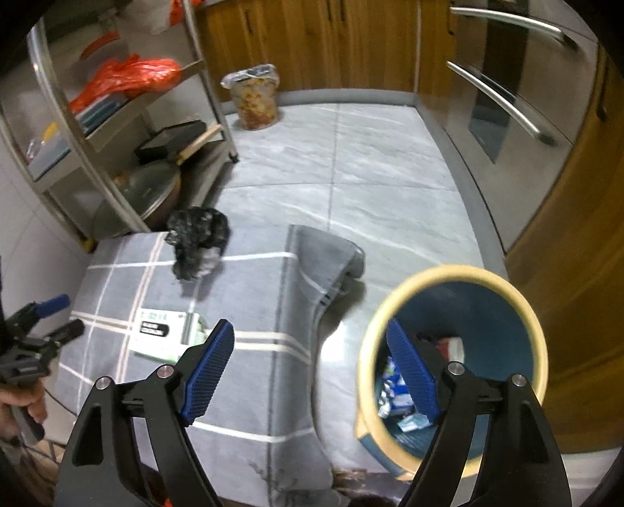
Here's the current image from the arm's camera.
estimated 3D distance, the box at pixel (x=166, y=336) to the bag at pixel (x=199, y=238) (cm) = 14.4
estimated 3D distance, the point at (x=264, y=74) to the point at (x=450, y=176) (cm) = 90.3
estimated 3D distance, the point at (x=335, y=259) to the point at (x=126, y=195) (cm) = 58.6
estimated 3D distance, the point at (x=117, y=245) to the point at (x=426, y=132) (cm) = 125.5
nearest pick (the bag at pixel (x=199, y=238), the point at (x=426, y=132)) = bag at pixel (x=199, y=238)
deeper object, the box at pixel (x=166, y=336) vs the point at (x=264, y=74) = point at (x=264, y=74)
